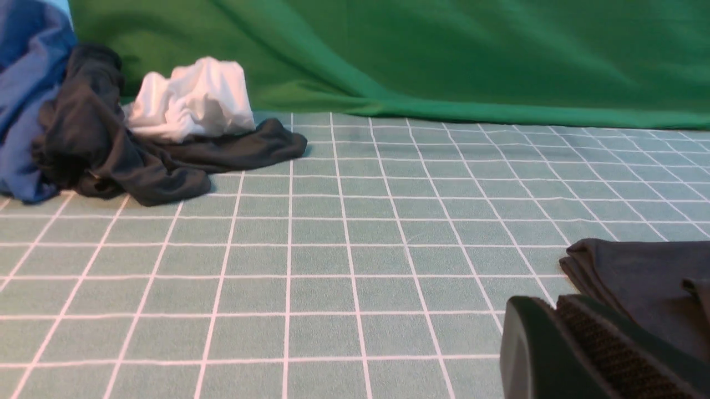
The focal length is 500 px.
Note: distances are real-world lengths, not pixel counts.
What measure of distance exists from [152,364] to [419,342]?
0.531 ft

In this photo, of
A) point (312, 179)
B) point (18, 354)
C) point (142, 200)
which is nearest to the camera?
point (18, 354)

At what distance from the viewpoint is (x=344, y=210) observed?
45.4 centimetres

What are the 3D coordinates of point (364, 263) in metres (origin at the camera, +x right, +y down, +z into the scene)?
(0.006, 0.045, 0.390)

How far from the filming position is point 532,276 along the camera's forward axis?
15.51 inches

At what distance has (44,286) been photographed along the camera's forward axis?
1.113 feet

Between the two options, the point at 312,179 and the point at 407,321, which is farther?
the point at 312,179

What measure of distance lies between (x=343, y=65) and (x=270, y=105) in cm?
10.6

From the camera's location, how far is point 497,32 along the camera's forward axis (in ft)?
2.076

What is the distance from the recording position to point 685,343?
1.105ft

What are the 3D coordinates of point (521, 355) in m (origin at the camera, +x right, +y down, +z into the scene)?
(0.033, 0.030, 0.100)

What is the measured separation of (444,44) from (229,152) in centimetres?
31.2

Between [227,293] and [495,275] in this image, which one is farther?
[495,275]

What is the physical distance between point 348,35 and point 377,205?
0.267 metres

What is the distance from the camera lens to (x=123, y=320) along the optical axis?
0.320 metres

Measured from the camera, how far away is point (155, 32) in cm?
61.4

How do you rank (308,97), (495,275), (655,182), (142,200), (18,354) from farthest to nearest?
(308,97)
(655,182)
(142,200)
(495,275)
(18,354)

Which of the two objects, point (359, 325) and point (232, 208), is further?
point (232, 208)

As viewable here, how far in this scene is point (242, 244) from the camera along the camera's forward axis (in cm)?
39.8

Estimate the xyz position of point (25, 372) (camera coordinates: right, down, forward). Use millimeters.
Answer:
(-185, 93, 281)

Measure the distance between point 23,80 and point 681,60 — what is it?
763 mm

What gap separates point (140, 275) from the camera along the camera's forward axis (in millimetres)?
357

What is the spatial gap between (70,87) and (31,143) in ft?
0.185
